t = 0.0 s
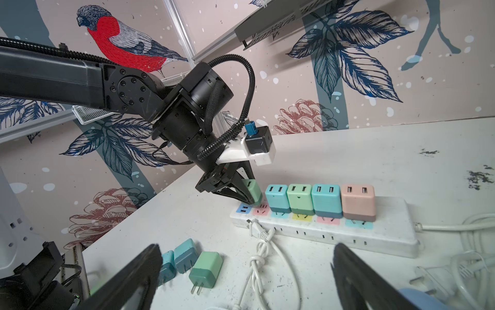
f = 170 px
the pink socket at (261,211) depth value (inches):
14
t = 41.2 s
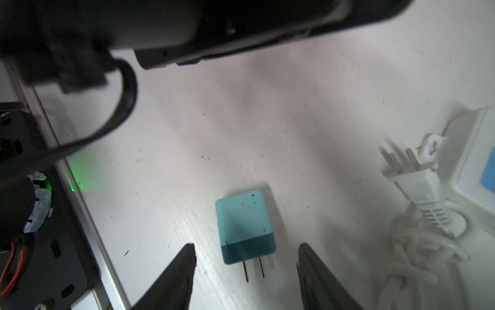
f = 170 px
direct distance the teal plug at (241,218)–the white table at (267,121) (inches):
4
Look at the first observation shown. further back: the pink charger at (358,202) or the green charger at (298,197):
green charger
